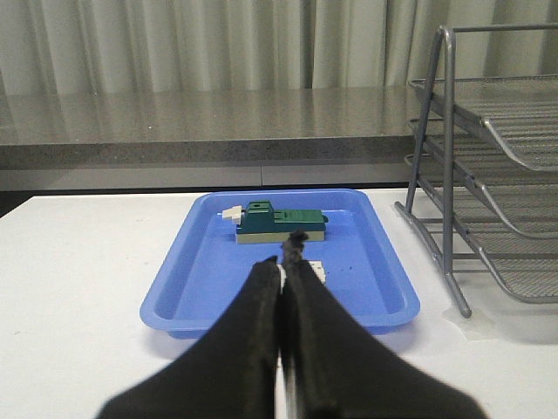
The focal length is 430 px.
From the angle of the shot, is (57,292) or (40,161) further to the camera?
(40,161)

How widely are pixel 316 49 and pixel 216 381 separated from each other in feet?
4.13

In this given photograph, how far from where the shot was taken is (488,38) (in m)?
1.22

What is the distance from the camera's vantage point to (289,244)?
5.53 inches

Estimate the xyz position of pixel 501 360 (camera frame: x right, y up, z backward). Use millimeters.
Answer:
(190, -145, -368)

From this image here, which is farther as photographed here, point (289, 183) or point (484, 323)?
point (289, 183)

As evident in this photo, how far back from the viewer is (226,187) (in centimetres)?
76.6

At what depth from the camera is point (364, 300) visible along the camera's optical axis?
446 millimetres

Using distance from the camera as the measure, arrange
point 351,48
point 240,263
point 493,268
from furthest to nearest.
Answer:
point 351,48, point 240,263, point 493,268

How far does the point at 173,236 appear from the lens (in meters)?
0.61

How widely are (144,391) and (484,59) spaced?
1.39 meters

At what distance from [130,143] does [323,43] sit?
72.1 centimetres

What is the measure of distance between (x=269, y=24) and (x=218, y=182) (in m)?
0.68

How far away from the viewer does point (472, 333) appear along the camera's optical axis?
401 millimetres

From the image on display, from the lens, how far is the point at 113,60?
1254 millimetres

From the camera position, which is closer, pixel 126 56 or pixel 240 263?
pixel 240 263

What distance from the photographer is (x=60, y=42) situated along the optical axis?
1.23 meters

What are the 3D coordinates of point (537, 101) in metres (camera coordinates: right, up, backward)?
(0.359, 0.123, -0.601)

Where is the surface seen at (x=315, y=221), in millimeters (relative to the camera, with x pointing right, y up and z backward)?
(47, -41, -564)

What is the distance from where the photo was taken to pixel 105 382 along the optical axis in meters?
0.36

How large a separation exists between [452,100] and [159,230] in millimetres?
425

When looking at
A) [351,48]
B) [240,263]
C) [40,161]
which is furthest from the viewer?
[351,48]

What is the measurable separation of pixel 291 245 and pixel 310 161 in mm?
609
